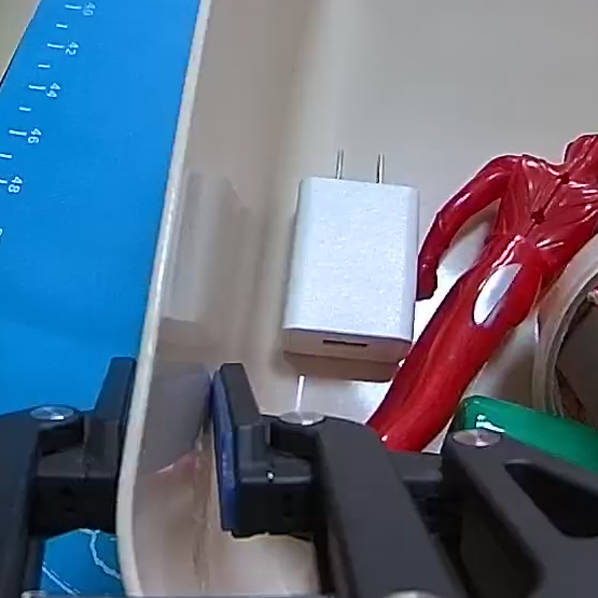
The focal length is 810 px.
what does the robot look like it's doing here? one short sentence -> The gripper seems to be grabbing the side wall of a tray with objects in it.
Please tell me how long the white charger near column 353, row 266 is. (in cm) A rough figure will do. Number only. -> 5
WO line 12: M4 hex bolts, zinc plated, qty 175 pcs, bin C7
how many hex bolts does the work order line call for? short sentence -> It calls for 175 pcs of M4 hex bolts.
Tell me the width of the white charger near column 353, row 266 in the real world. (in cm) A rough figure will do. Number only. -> 3
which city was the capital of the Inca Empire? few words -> Cusco, in modern Peru
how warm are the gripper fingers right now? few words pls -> Can't tell from a photo.
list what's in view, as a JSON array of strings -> ["white USB charger", "red plastic figure", "green object", "clear round object, partly cut off", "beige tray", "blue mat with ruler markings", "black gripper"]
